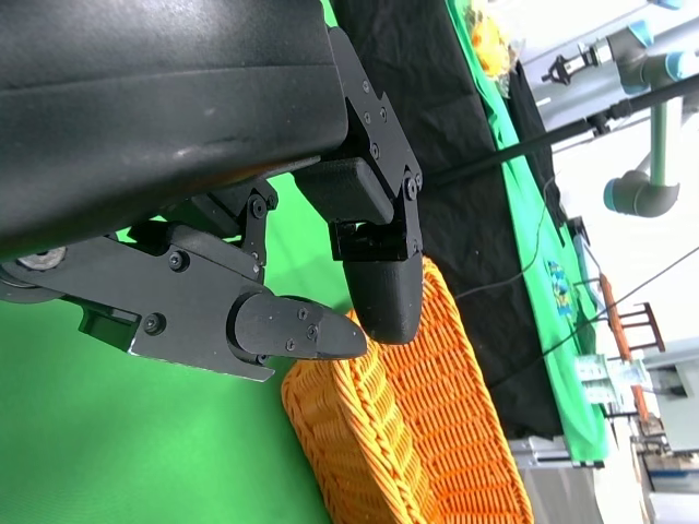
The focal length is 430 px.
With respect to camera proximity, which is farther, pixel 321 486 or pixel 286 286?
pixel 286 286

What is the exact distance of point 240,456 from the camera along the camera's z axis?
10.22 inches

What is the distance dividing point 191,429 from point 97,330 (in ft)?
0.532

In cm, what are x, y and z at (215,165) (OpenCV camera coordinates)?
(-2.4, -1.7, 7.3)

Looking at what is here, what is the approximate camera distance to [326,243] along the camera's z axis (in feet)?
1.307

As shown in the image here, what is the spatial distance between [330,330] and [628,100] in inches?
28.57

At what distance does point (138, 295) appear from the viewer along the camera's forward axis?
0.089 meters

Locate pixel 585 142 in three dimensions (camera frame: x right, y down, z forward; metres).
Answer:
(0.911, -0.477, 1.686)

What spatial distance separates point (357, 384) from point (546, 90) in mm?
1387

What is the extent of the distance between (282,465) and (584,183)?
181.5 cm

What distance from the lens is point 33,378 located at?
0.608ft

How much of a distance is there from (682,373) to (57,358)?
154.6 cm

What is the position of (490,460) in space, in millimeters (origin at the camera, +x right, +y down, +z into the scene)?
(127, 188, 403)

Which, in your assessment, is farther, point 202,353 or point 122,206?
point 202,353

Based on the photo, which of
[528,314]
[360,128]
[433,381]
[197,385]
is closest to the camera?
[360,128]

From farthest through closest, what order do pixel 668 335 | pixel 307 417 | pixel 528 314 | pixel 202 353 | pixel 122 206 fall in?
pixel 668 335
pixel 528 314
pixel 307 417
pixel 202 353
pixel 122 206

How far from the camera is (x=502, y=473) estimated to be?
40.2 cm

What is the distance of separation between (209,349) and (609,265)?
6.675 ft

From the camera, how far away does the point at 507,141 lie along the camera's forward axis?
2.750 feet

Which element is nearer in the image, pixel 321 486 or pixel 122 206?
pixel 122 206

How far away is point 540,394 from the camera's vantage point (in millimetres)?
880

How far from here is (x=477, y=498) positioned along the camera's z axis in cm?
40.8

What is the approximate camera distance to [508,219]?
80.3 cm
